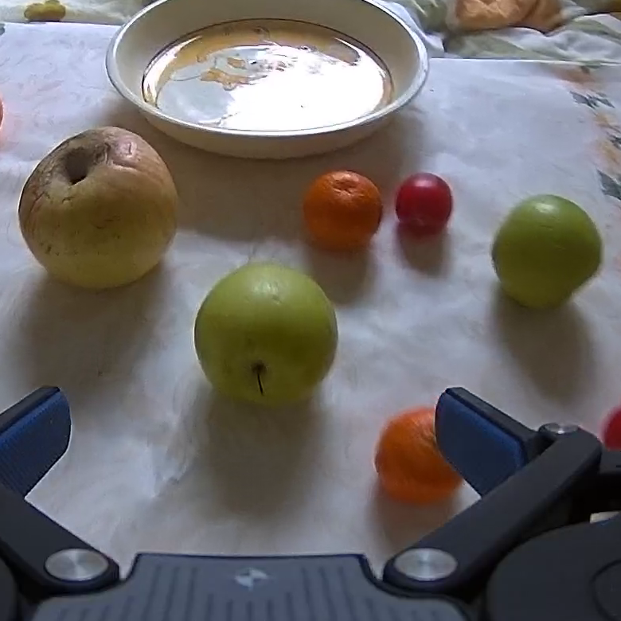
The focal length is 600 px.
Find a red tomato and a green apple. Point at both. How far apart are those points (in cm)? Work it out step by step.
Red tomato: pixel (423, 199), depth ≈ 27.8 cm
Green apple: pixel (264, 325), depth ≈ 20.7 cm
Difference across the image ≈ 9.4 cm
Depth difference = 27.8 − 20.7 = 7.1 cm
Distance = √(difference across the image² + depth difference²) = √(9.4² + 7.1²) = 11.8 cm
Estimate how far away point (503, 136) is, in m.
0.342
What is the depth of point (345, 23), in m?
0.404
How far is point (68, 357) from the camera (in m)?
0.246
